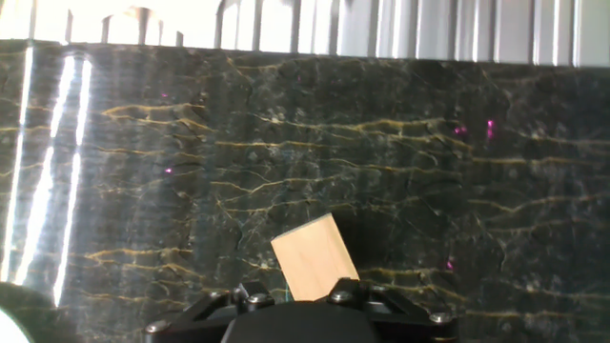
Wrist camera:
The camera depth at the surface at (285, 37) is 44.0cm.
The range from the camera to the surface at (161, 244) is 43.0cm.
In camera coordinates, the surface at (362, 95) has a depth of 43.1cm.
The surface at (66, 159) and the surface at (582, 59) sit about 52.5cm from each other.
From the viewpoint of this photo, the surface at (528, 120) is 42.2cm away.
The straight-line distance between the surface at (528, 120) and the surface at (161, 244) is 38.1cm.
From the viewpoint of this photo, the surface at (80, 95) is 44.4cm away.
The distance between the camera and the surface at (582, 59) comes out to 42.5cm.
